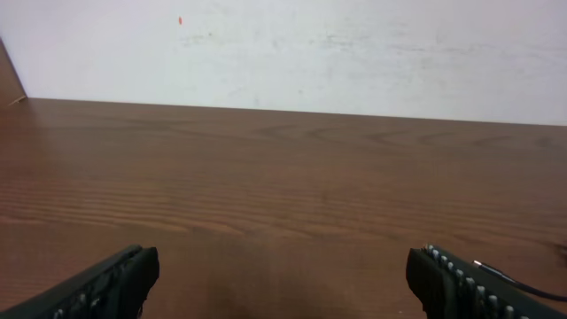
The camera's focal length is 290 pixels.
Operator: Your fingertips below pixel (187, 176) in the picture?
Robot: Yes.
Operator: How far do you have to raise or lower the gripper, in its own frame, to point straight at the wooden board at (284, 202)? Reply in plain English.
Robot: The up/down offset of the wooden board at (284, 202) from the tool axis, in the gripper's frame, is 5.3 in down.
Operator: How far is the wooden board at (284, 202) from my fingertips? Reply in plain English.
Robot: The gap from the gripper tips to the wooden board at (284, 202) is around 10.5 in.
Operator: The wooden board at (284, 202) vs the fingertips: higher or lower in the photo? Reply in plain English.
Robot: The wooden board at (284, 202) is higher in the photo.
